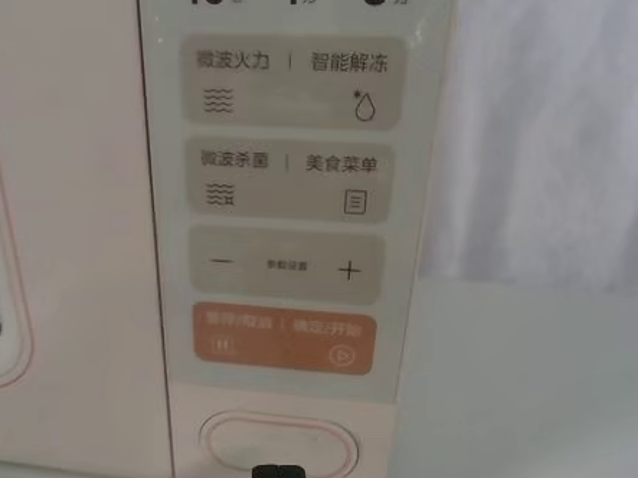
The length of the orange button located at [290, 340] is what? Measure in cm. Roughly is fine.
6
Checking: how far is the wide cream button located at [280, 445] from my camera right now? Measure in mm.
204
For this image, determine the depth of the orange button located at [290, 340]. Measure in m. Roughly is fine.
0.18
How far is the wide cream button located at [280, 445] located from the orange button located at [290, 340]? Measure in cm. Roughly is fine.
5
